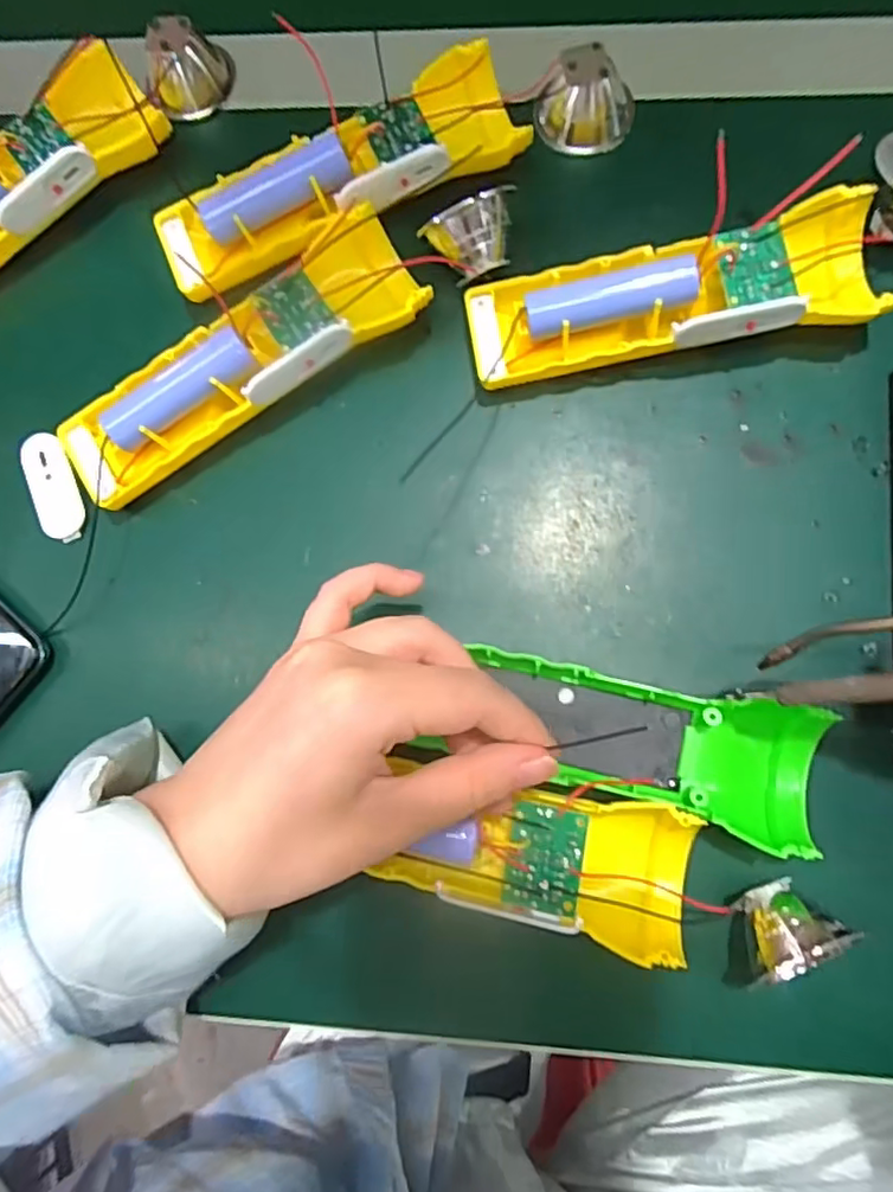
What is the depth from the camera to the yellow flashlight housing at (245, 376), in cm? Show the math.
Edges: (83, 487), (395, 249)
Real size across the line of sight ≈ 16.6 cm
Size in pixels = √((395 − 83)² + (487 − 249)²) = 392 px
Focal length ≈ 680 px
Distance = focal length × real size / size in pixels = 680 × 16.6 / 392 = 28.8 cm
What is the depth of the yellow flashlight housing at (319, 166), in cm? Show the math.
Edges: (169, 266), (502, 95)
Real size across the line of sight ≈ 16.3 cm
Size in pixels = √((502 − 169)² + (266 − 95)²) = 374 px
Distance = focal length × real size / size in pixels = 680 × 16.3 / 374 = 29.6 cm
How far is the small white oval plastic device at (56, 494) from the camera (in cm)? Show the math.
Edges: (34, 433), (70, 543)
Real size across the line of sight ≈ 5.0 cm
Size in pixels = √((70 − 34)² + (543 − 433)²) = 116 px
Distance = focal length × real size / size in pixels = 680 × 5.0 / 116 = 29.3 cm
